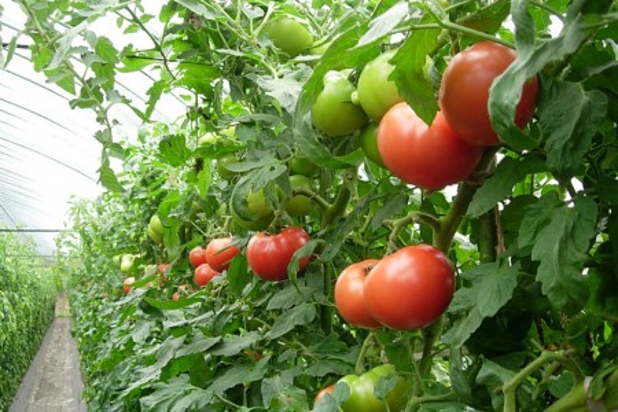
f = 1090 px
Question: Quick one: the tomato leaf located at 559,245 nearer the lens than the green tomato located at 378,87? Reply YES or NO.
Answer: YES

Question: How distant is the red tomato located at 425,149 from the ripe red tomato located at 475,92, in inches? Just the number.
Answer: 3.1

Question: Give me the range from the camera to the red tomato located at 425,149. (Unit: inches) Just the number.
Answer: 32.4

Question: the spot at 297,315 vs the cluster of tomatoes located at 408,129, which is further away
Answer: spot at 297,315

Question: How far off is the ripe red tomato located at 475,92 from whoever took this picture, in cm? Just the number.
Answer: 76.0

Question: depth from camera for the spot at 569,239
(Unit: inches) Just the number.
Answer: 29.5

